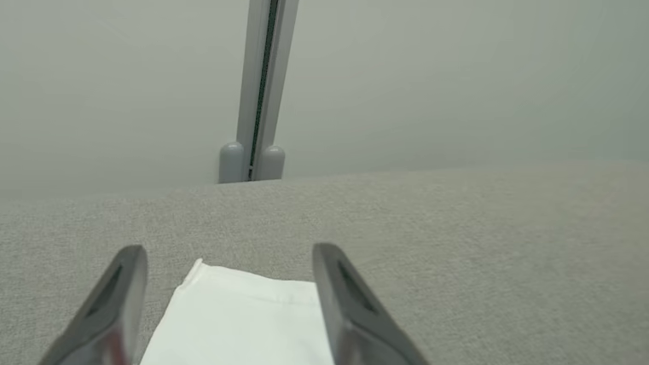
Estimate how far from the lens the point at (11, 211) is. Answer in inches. 11.4 in
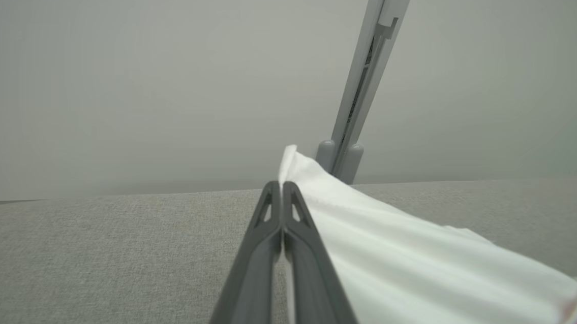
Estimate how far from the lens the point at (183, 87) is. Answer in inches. 15.2 in
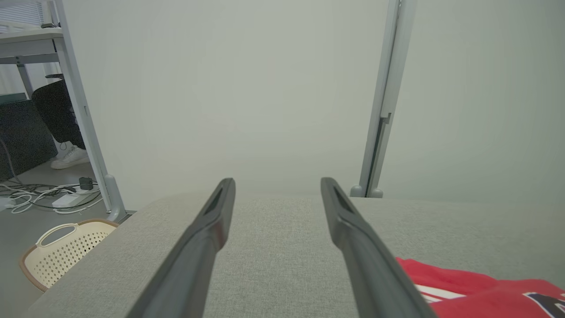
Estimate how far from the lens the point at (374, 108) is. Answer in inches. 27.2 in
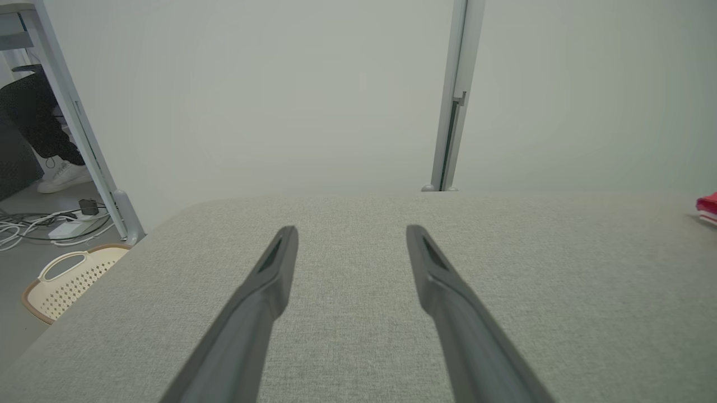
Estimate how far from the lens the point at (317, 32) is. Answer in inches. 25.5 in
